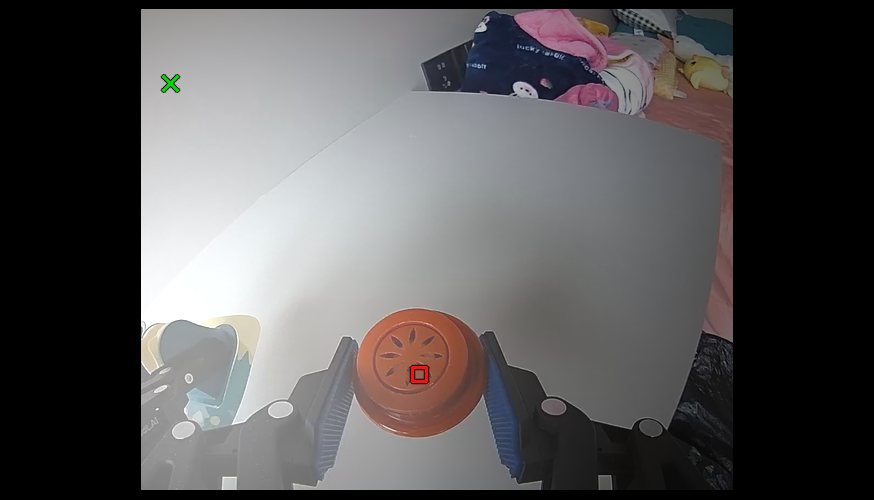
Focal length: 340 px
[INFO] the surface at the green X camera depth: 27 cm.
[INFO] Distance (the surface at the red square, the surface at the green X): 42 cm.
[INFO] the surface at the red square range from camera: 9 cm.
